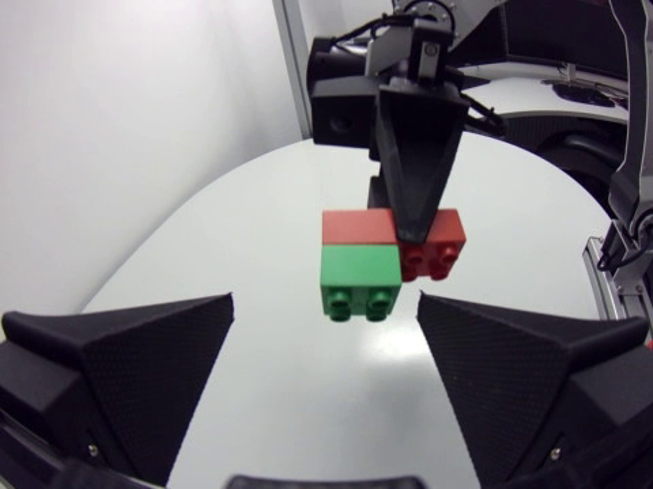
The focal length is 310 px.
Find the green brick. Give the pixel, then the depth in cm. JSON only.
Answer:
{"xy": [358, 283], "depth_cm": 11.4}

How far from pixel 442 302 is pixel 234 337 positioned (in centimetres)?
36.1

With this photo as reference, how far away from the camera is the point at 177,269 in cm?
53.4

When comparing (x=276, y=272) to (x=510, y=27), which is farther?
(x=510, y=27)

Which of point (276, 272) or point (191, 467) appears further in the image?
point (276, 272)

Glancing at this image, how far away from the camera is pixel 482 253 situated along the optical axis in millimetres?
428

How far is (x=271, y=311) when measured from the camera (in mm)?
426

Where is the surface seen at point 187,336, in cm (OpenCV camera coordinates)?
(-4.0, 2.7, 8.0)

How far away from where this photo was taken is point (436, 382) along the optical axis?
0.991 ft

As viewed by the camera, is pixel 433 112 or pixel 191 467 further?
pixel 191 467

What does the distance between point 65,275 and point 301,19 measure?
873 mm

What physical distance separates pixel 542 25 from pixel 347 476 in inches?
69.68

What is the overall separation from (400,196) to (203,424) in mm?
341

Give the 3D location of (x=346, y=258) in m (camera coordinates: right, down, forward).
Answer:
(0.008, 0.006, 0.120)

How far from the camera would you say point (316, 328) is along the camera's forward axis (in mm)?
392

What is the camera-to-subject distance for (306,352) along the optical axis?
36.6 cm

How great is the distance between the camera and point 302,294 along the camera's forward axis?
17.38 inches

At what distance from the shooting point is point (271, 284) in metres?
0.466
